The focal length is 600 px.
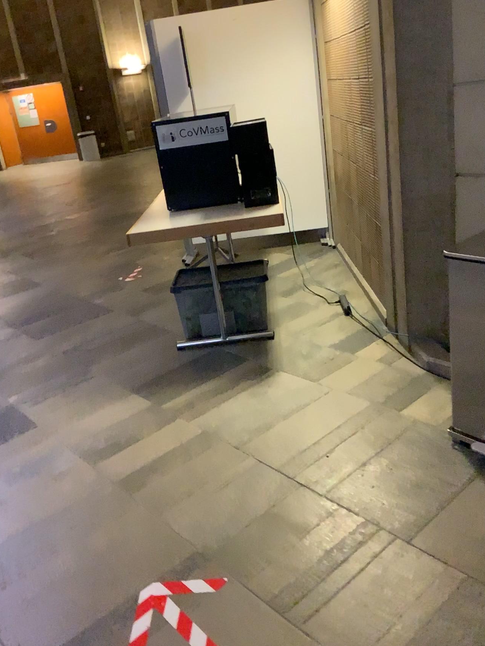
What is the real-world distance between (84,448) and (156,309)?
1694 millimetres

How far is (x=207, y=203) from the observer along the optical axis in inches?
139

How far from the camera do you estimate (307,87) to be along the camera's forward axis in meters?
4.81

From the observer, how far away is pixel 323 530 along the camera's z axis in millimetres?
1991

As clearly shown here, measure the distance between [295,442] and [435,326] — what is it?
98cm

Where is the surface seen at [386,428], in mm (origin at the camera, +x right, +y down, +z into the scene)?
(588, 431, 2481)

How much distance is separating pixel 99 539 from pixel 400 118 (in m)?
2.14

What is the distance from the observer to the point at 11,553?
210 centimetres

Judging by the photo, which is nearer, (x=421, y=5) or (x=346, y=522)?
(x=346, y=522)

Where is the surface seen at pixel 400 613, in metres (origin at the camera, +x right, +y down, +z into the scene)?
(0.43, 0.79, 1.67)

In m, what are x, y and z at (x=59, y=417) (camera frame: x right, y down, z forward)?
(-0.89, 0.46, 2.97)

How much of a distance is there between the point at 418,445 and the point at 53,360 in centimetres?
224

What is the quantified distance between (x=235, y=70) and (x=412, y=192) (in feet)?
8.30

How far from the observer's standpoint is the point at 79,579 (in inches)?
76.7

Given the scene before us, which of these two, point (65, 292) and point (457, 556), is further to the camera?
point (65, 292)

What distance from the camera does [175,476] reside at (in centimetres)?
238

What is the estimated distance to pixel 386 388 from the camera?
2775mm

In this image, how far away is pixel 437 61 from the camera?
255 cm

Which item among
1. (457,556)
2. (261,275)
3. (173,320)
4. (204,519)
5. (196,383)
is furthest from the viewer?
(173,320)

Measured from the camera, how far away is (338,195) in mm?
4438

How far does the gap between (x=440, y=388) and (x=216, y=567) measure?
1334 millimetres

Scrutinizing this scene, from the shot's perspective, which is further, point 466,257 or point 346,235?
point 346,235

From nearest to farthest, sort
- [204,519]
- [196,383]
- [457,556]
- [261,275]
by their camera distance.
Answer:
1. [457,556]
2. [204,519]
3. [196,383]
4. [261,275]
